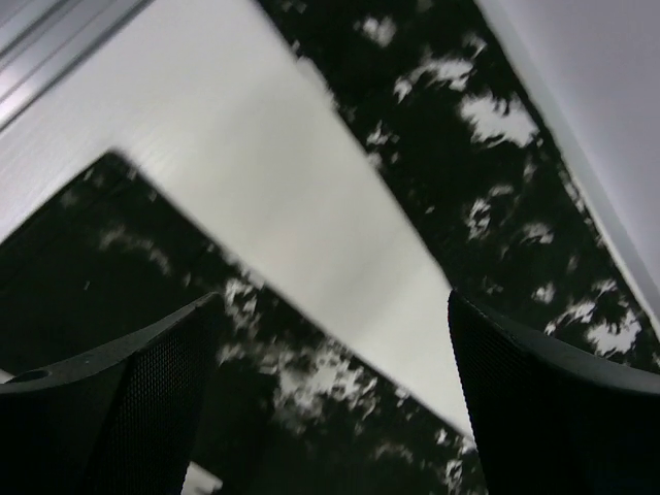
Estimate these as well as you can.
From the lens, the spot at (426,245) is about 0.354 m away.
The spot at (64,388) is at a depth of 0.065 m.
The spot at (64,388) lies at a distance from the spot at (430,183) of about 0.315 m.
